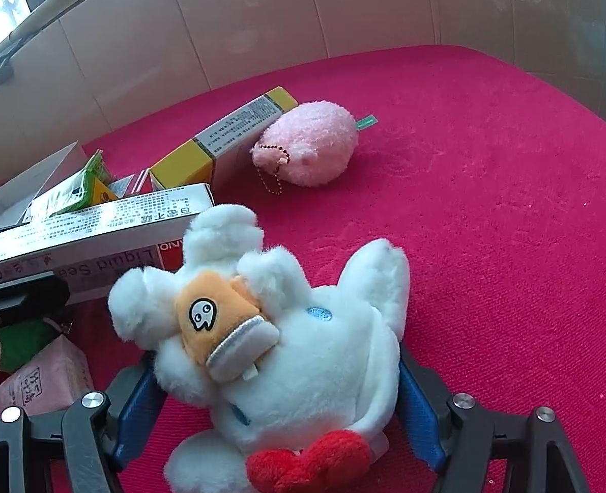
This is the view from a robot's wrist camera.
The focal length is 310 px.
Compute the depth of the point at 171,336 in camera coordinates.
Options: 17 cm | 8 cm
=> 8 cm
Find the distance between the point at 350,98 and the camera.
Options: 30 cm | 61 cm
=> 30 cm
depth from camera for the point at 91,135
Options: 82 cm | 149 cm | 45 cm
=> 45 cm
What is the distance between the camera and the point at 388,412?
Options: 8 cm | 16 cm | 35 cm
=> 8 cm
